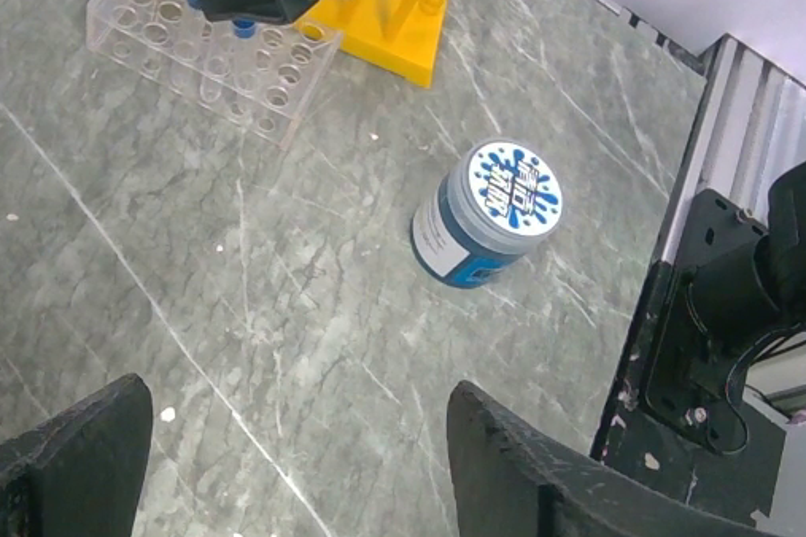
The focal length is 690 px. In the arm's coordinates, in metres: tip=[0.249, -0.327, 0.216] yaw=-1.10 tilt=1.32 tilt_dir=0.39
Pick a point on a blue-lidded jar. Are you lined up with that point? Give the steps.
Blue-lidded jar: at (493, 210)
Going straight down, the gripper lands at: (187, 511)
Offset right in the picture ≈ 0.137 m
Offset up in the picture ≈ 0.153 m
Picture right, in the arm's axes = (cos(yaw), sin(yaw)) = (cos(-1.10), sin(-1.10)) = (0.454, -0.891)
Picture up, in the arm's axes = (-sin(yaw), cos(yaw)) = (0.891, 0.454)
Move = offset right * picture right + offset up * picture up = 0.137 * (0.454, -0.891) + 0.153 * (0.891, 0.454) = (0.199, -0.053) m
Target = tip + move = (0.249, -0.327) + (0.199, -0.053) = (0.448, -0.380) m
Distance to move = sqrt(0.199^2 + (-0.053)^2) = 0.206 m
Lined up (within 0.02 m)? 0.206 >= 0.02, so no
